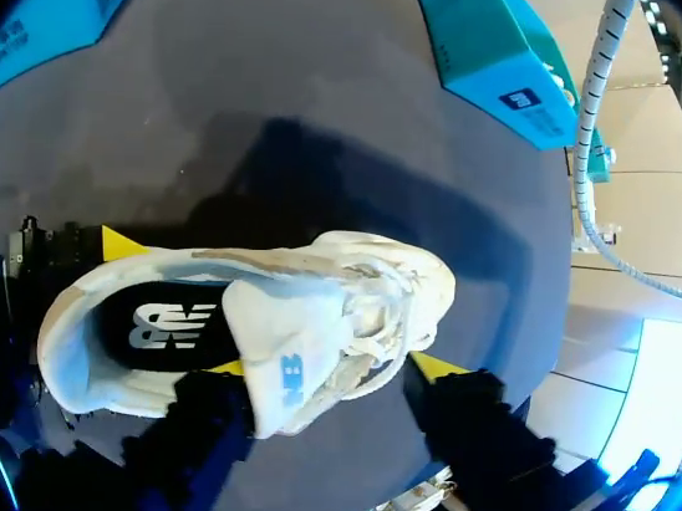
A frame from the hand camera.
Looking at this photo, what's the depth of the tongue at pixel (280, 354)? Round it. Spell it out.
Nine centimetres.
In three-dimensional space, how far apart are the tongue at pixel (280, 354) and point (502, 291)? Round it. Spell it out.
Thirty-nine centimetres.
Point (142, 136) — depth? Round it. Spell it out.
Fourteen centimetres.
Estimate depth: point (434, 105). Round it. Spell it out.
Twenty-seven centimetres.
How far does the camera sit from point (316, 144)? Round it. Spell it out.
Twenty-one centimetres.
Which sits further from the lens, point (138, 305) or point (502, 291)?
Point (502, 291).
